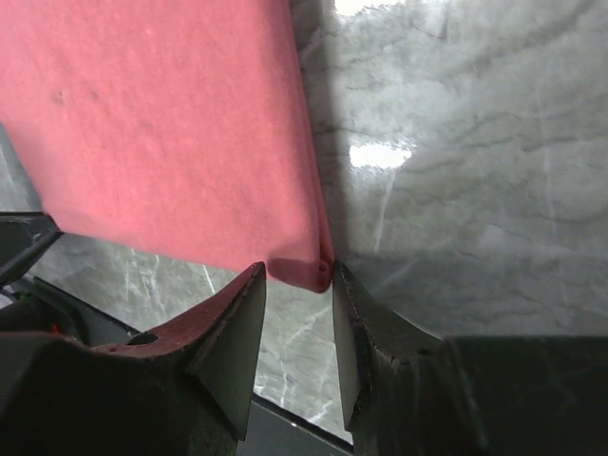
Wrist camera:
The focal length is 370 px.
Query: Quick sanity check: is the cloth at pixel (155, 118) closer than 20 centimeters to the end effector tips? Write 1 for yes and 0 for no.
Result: 1
